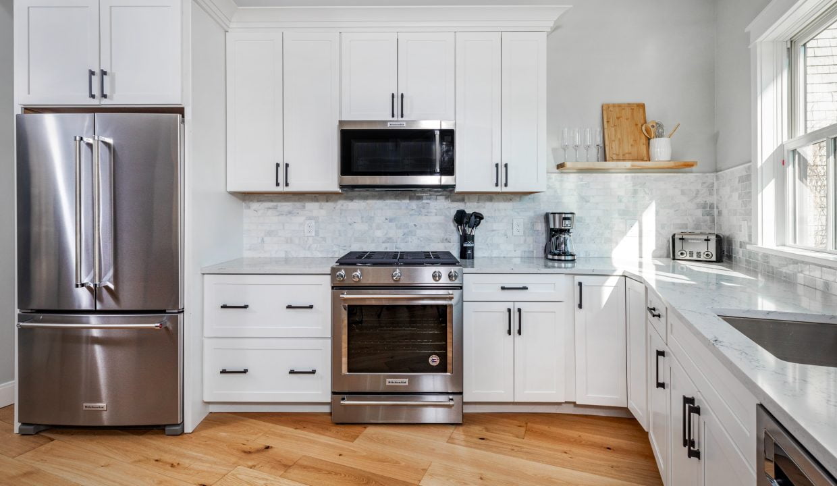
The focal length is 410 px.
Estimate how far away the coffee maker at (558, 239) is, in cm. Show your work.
Edges: (560, 211), (560, 261)
Real size ≈ 33.1 cm
Size in the image = 261 − 211 = 50 px
Distance = focal length × real size / size in the image = 410 × 33.1 / 50 = 271.4 cm
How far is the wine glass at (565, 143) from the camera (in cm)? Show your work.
Edges: (564, 127), (565, 162)
Real size ≈ 24.1 cm
Size in the image = √((565 − 564)² + (162 − 127)²) = 35 px
Distance = focal length × real size / size in the image = 410 × 24.1 / 35 = 282.3 cm
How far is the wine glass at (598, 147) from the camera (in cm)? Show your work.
Edges: (598, 128), (599, 161)
Real size ≈ 23.4 cm
Size in the image = √((599 − 598)² + (161 − 128)²) = 33 px
Distance = focal length × real size / size in the image = 410 × 23.4 / 33 = 290.7 cm
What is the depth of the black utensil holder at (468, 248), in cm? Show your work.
Edges: (467, 234), (466, 259)
Real size ≈ 17.7 cm
Size in the image = √((467 − 466)² + (259 − 234)²) = 25 px
Distance = focal length × real size / size in the image = 410 × 17.7 / 25 = 290.3 cm
